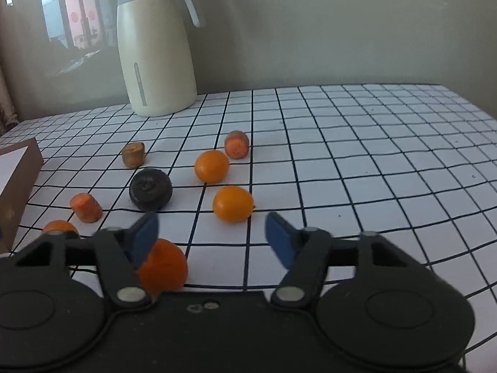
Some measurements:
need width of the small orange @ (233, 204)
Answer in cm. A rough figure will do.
3

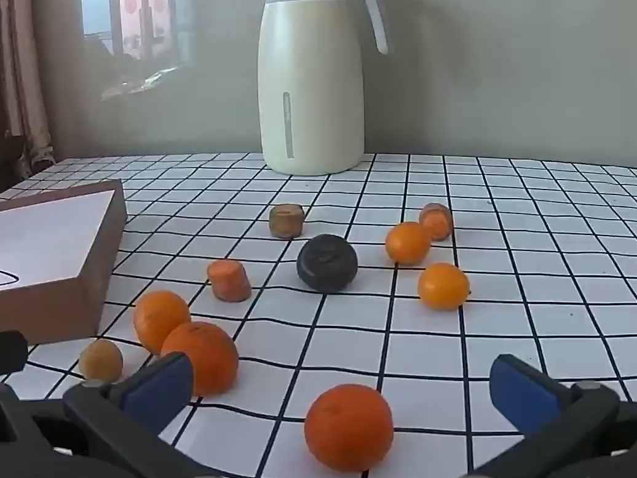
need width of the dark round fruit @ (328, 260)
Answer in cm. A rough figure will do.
4

